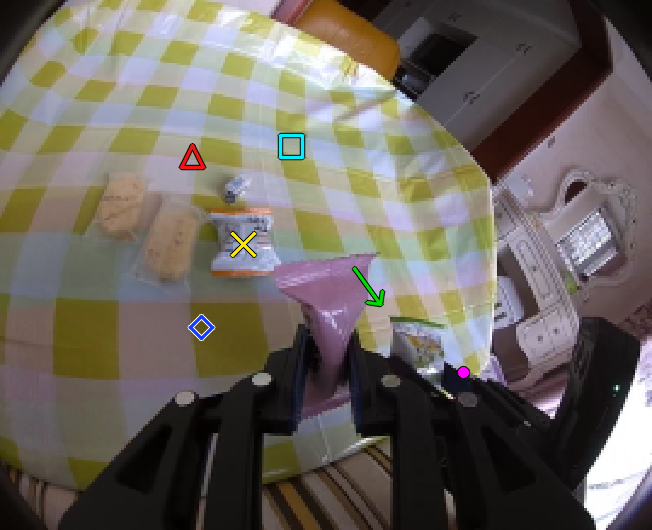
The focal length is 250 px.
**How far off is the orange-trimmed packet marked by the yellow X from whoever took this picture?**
~0.185 m

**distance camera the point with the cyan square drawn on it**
~0.342 m

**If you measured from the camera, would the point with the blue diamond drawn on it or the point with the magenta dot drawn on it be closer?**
the point with the blue diamond drawn on it

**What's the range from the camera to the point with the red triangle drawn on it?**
~0.234 m

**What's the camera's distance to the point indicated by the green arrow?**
~0.278 m

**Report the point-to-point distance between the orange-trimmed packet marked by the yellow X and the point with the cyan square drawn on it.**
~0.229 m

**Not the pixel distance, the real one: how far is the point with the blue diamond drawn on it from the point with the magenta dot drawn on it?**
~0.340 m

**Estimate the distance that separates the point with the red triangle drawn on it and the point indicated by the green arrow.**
~0.274 m

